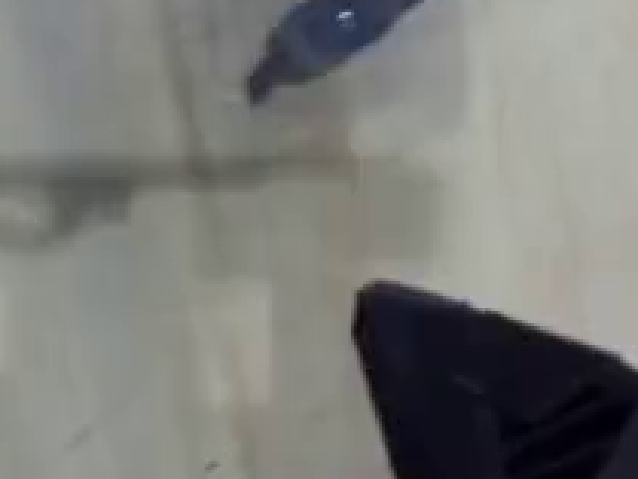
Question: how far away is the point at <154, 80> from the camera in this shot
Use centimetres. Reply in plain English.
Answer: Measured from the camera, the point at <154, 80> is 31.0 cm away.

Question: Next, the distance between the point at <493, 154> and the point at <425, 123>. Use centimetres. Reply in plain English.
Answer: A straight line from the point at <493, 154> to the point at <425, 123> would be 2.2 cm long.

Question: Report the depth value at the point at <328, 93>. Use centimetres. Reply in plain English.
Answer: Seen from the camera, the point at <328, 93> lies at a depth of 32.2 cm.

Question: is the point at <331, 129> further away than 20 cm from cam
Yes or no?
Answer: yes

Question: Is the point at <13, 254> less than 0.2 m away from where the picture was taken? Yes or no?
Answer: no

